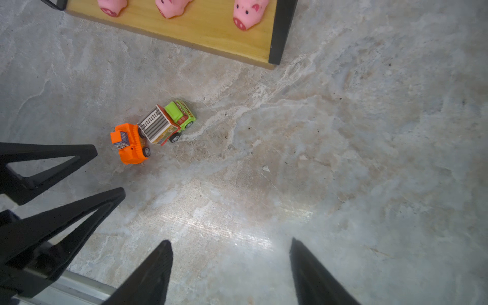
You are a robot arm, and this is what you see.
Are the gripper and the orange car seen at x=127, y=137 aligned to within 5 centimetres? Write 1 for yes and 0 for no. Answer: 0
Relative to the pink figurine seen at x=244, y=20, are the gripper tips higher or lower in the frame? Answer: Lower.
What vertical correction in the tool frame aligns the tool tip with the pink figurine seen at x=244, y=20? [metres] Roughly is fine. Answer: 0.12 metres up.
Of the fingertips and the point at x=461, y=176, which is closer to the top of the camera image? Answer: The point at x=461, y=176.
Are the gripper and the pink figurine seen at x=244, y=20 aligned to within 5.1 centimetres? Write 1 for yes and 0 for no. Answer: 0
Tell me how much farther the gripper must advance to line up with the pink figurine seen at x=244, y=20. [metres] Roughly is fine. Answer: 0.15 metres.
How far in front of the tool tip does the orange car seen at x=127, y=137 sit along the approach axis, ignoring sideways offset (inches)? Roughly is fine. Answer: 5 inches.
